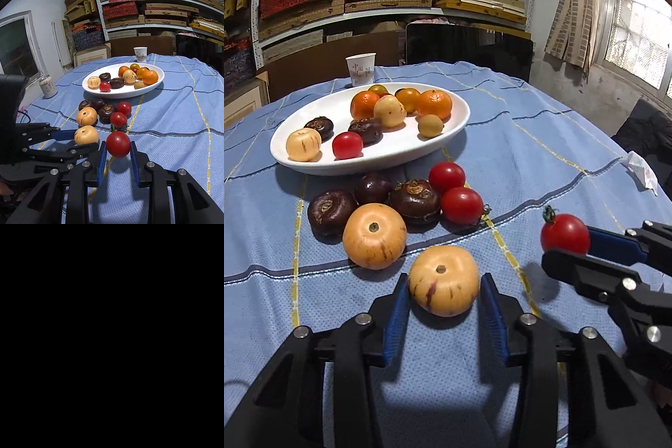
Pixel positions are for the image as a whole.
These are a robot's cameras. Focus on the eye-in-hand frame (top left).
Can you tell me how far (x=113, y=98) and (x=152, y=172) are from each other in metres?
0.198

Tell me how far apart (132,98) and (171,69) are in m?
0.290

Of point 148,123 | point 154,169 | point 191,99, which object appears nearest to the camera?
point 154,169

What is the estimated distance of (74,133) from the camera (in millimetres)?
174

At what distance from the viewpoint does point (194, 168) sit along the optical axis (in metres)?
0.098

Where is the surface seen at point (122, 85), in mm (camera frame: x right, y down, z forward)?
(31, -77, 297)

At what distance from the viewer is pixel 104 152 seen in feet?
0.314

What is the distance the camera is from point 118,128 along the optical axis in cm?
17.9

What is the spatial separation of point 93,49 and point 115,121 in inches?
59.86

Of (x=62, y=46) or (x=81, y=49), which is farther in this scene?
(x=81, y=49)

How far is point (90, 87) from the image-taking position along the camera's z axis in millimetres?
317

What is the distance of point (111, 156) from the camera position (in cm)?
15.1

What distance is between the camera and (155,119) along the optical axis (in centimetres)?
19.0

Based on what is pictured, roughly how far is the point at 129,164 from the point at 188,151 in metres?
0.093

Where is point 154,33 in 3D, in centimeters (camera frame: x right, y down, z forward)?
(53.4, -104.3, 103.1)

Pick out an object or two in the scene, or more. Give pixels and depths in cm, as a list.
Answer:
- red tomato (118, 144): 10.4 cm

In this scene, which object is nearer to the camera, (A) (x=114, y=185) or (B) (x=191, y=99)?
(A) (x=114, y=185)

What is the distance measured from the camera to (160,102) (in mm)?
230
